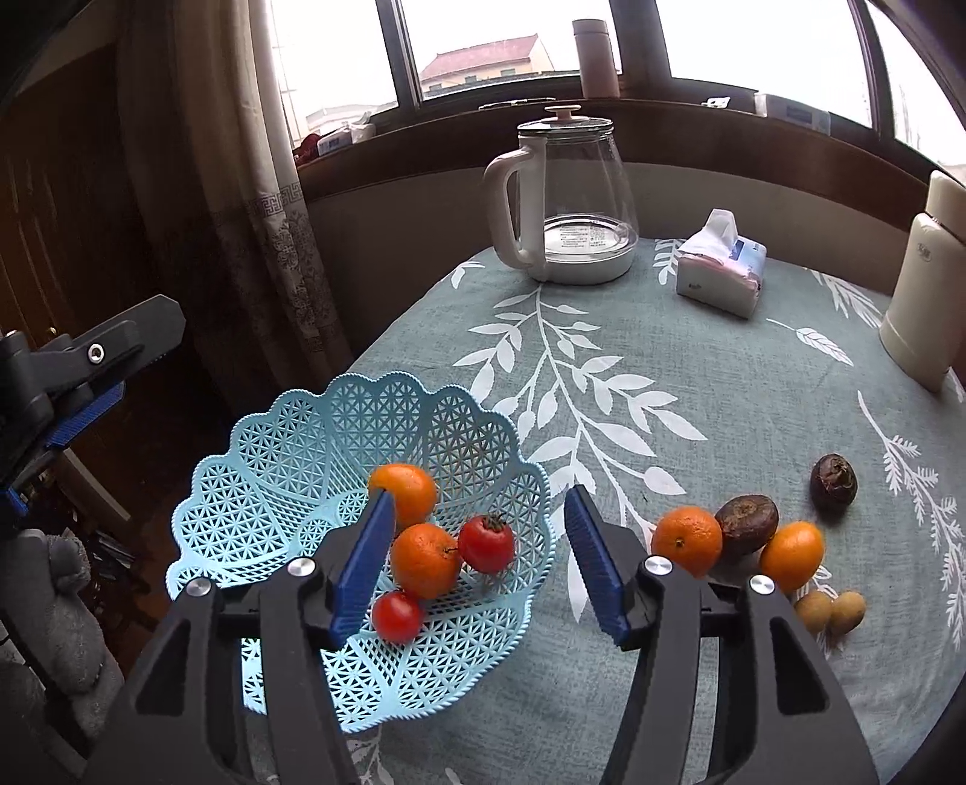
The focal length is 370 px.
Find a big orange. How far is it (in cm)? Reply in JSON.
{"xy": [414, 491], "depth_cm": 20.6}
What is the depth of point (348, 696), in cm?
12.1
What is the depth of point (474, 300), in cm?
40.0
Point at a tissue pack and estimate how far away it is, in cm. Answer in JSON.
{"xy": [719, 265], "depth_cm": 30.8}
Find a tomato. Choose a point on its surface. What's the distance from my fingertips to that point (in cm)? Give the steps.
Where the fingertips would meet: at (482, 501), depth ≈ 12.9 cm
Tomato: at (488, 549), depth ≈ 16.2 cm
Forward = object depth − fingertip depth = 16.2 − 12.9 = 3.3 cm
Right of the fingertips ≈ 0.3 cm
Down from the fingertips ≈ 3.3 cm
Total distance = √(forward² + right² + down²) = √(3.3² + 0.3² + 3.3²) = 4.7 cm
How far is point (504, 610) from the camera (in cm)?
14.8
